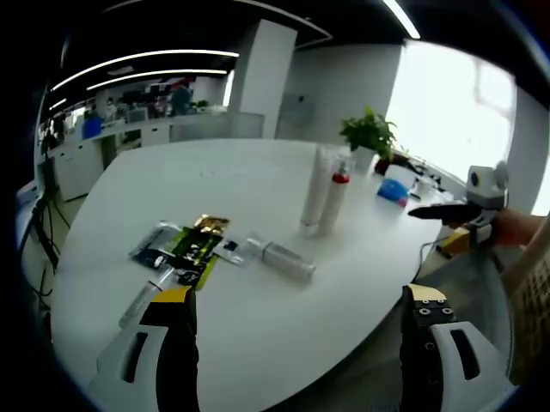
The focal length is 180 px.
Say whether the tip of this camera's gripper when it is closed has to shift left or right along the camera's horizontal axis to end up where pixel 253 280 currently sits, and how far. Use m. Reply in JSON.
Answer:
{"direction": "left", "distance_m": 0.057}

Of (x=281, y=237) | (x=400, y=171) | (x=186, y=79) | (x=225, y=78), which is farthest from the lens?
(x=225, y=78)

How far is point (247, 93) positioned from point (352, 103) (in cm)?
154.6

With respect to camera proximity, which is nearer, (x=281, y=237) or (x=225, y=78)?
(x=281, y=237)

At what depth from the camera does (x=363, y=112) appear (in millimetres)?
2172

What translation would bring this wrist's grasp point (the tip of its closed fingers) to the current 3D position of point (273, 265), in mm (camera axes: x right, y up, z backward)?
(-29, -38, -163)

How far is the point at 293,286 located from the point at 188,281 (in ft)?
0.524

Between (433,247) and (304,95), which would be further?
(304,95)

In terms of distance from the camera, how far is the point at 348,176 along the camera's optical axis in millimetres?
341

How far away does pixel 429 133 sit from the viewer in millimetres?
1598

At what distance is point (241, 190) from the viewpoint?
0.493 metres

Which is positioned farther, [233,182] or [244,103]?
[244,103]

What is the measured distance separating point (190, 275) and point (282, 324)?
151 mm

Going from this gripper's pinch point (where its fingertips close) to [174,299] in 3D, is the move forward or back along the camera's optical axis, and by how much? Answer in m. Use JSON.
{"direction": "back", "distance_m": 0.046}

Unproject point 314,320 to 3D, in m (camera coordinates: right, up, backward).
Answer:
(0.029, -0.149, -0.215)

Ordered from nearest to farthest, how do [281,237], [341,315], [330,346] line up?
[330,346] → [341,315] → [281,237]

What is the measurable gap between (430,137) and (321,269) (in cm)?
229.9

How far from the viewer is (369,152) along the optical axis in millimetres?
936

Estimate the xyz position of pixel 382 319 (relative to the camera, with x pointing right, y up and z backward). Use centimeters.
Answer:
(13.9, -16.8, -22.1)

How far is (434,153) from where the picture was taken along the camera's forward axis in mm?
1623

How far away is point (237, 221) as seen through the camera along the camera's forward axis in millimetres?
369

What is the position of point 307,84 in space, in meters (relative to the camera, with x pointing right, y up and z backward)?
(0.258, 2.280, -2.694)

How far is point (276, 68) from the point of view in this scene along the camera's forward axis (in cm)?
214.0

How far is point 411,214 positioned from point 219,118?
1249 mm

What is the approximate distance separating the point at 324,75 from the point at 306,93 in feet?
1.618

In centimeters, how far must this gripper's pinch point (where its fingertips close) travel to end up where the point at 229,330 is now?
13.4

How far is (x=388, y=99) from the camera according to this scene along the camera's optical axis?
1.839 metres
